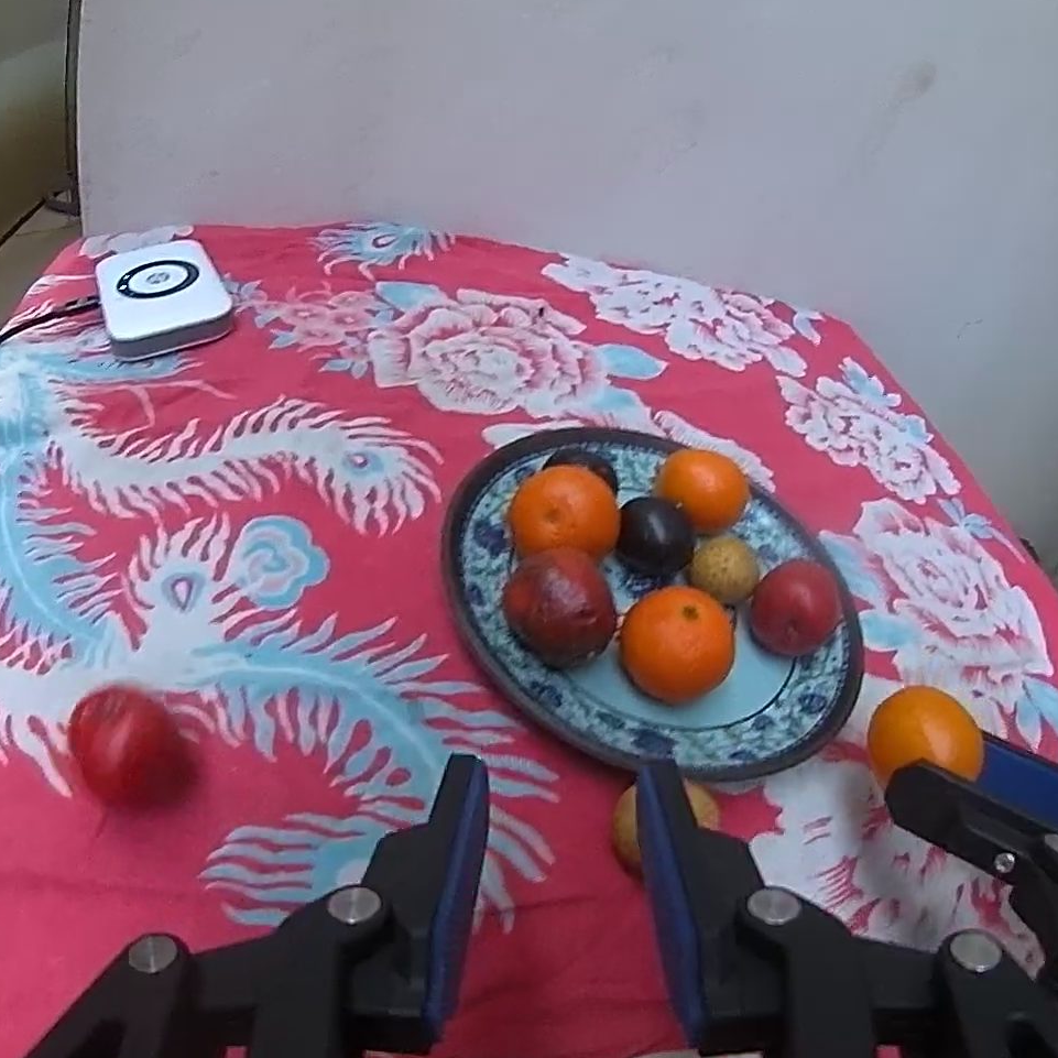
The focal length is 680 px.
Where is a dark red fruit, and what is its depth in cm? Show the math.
Position in the image: (559, 603)
Edge pixels: (533, 554), (586, 660)
Apparent size = sqrt((586 - 533)**2 + (660 - 554)**2) = 119 px
Physical size ~ 3.2 cm
Depth = focal length * physical size / apparent size = 680 * 3.2 / 119 = 18.3 cm
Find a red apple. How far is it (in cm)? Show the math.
Position in the image: (797, 609)
Edge pixels: (795, 559), (795, 656)
Apparent size = 656 - 559 = 97 px
Physical size ~ 3.1 cm
Depth = focal length * physical size / apparent size = 680 * 3.1 / 97 = 21.7 cm
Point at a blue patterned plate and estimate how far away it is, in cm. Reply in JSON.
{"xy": [773, 713], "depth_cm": 20.4}
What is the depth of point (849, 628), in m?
0.227
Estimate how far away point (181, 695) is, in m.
0.162
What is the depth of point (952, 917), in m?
0.178
